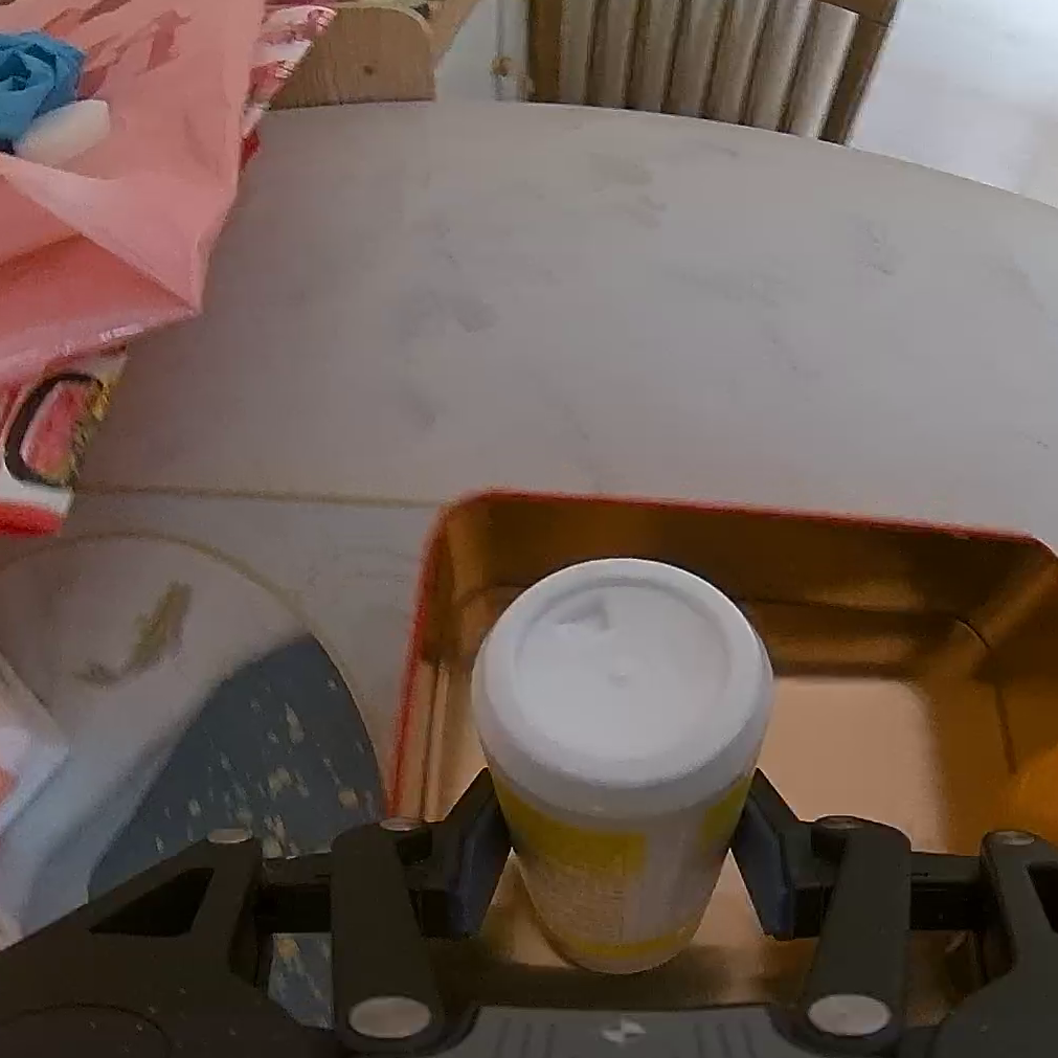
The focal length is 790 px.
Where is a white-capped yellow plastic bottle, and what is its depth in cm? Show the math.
Position in the image: (625, 740)
Endpoints: (499, 800), (768, 720)
Apparent size = √((768 - 499)² + (800 - 720)²) = 281 px
Real size ≈ 3.9 cm
Depth = focal length · real size / apparent size = 790 · 3.9 / 281 = 11.0 cm
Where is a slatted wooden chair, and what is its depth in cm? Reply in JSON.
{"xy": [714, 28], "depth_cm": 80.5}
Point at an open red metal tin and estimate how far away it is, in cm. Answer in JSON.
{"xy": [1038, 625], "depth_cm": 21.5}
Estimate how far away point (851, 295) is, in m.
0.349
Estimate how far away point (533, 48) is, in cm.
80.0
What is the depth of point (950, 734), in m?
0.240
